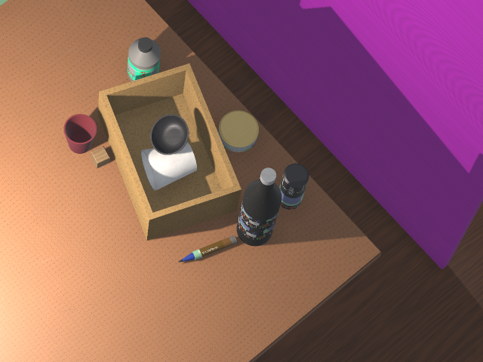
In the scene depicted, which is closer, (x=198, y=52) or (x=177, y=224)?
(x=177, y=224)

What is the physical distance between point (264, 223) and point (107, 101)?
1.366 feet

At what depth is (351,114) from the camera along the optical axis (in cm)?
462.5

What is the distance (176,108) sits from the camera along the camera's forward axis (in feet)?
13.405

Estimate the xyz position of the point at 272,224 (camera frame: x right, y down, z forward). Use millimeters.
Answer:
(62, 88, 3896)

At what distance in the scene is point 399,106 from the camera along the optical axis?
14.354 feet

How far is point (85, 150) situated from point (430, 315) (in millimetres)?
1146

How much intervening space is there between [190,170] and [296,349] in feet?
2.823

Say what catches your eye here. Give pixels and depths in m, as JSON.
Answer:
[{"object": "cup", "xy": [80, 133], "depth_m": 4.043}]

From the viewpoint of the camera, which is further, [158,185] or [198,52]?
[198,52]

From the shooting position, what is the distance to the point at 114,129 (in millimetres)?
3928

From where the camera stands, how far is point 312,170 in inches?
191.32

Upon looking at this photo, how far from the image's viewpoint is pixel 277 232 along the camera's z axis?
4002 millimetres

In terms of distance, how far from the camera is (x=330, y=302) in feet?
15.524

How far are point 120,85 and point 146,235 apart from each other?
31.5cm

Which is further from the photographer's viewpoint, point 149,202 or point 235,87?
point 235,87

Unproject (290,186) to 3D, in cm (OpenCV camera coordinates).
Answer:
(9.9, 1.2, 390.7)

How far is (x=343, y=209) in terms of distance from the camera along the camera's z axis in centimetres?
482.8
